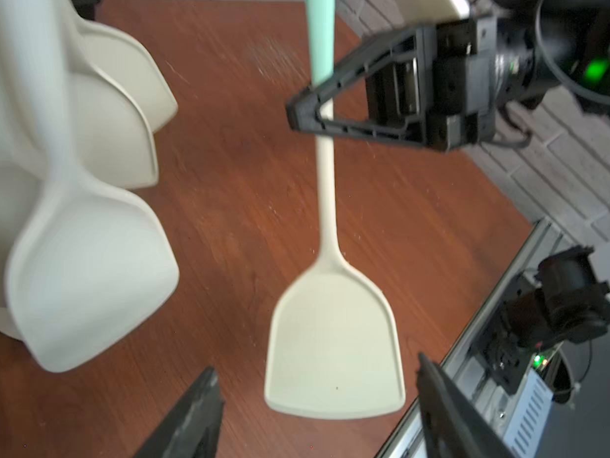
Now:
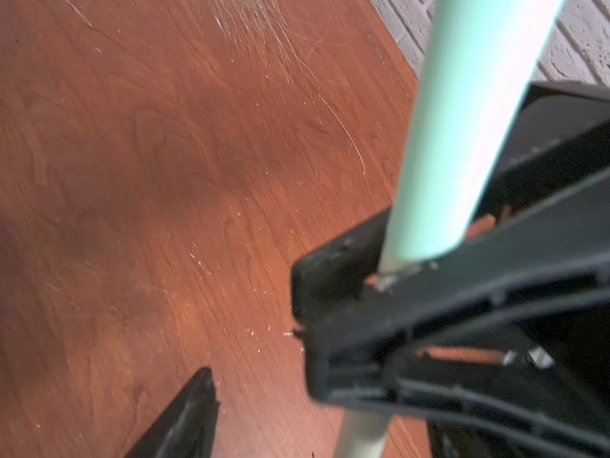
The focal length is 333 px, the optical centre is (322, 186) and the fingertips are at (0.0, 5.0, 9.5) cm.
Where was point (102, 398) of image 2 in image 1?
[236, 278]
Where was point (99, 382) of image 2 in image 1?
[232, 270]
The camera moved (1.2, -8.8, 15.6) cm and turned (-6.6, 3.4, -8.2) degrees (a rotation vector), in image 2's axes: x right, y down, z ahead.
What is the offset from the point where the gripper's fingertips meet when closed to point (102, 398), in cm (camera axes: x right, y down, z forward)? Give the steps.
Match in image 1: (236, 278)
Lens distortion: small
Without the rotation = (236, 278) rotated by (6.6, -3.4, 8.2) degrees = (207, 225)
Shift in y = 225 - 398 = -173 px
Pixels from centre = 225 - 186 = 39 px
Depth = (focal length * move down - pixels from centre * move ahead) / shift = (333 * (-8.8) - 39 * 15.6) / (-173) = (-2930.4 - 608.4) / (-173) = -3538.8 / (-173) = 20.5 cm
Right of the camera ≈ -13.6 cm
Down from the camera ≈ 12.2 cm
Offset = (right, down, depth) - fingertips = (-13.6, 12.2, 20.5) - (0.0, 5.0, 9.5) = (-13.6, 7.2, 11.0) cm
Between the fingers? no
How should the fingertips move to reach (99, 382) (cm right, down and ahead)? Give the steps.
Match in image 1: (232, 270)
Lens distortion: small
Without the rotation = (232, 270) rotated by (6.6, -3.4, 8.2) degrees = (204, 217)
Shift in y = 217 - 382 = -165 px
Pixels from centre = 217 - 186 = 31 px
Depth = (focal length * move down - pixels from centre * move ahead) / shift = (333 * (-8.8) - 31 * 15.6) / (-165) = (-2930.4 - 483.6) / (-165) = -3414 / (-165) = 20.7 cm
Right of the camera ≈ -13.9 cm
Down from the camera ≈ 11.4 cm
Offset = (right, down, depth) - fingertips = (-13.9, 11.4, 20.7) - (0.0, 5.0, 9.5) = (-13.9, 6.4, 11.2) cm
Between the fingers? no
